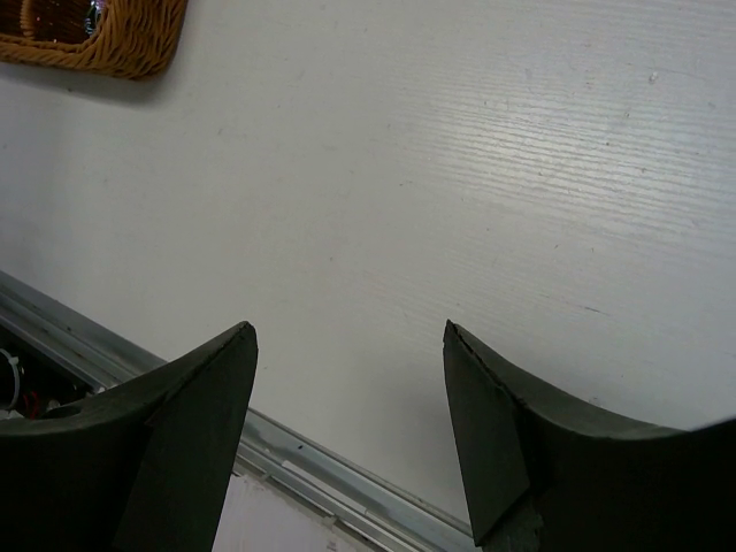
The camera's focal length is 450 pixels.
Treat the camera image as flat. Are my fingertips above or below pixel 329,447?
above

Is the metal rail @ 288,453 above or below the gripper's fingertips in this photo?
below

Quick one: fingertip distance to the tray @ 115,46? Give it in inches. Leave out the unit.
12.5

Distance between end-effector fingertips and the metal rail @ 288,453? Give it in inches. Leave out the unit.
9.2

